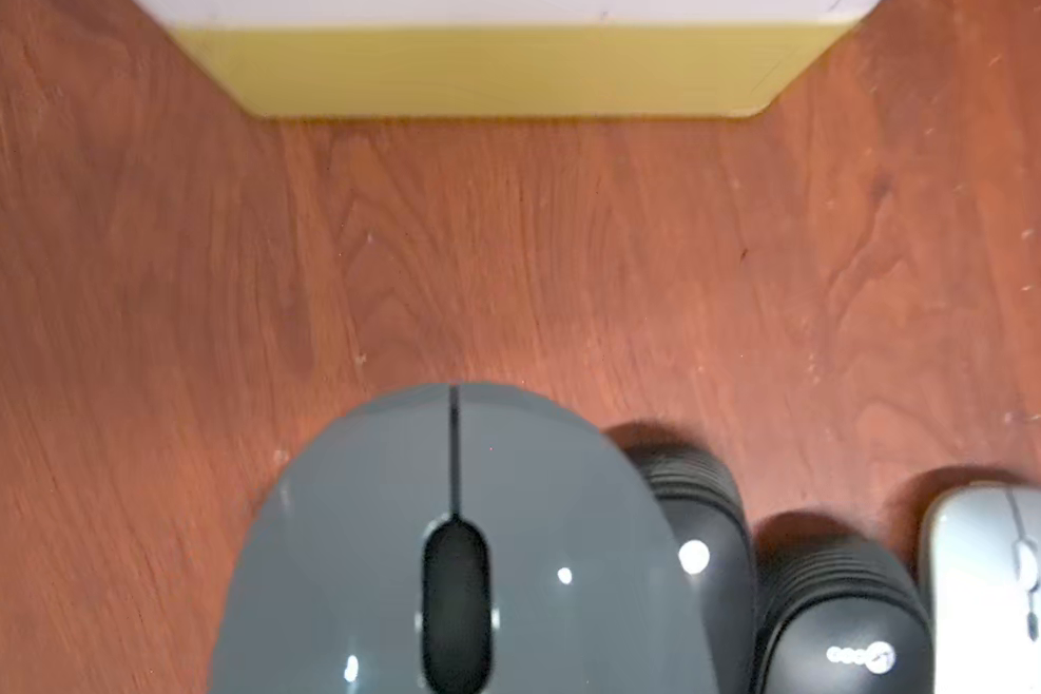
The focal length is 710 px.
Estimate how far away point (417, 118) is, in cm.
26.2
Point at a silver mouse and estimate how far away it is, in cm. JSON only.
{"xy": [1004, 558], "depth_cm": 23.6}
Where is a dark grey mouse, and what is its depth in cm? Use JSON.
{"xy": [843, 654], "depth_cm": 22.7}
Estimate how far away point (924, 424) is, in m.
0.26
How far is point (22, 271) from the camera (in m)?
0.27
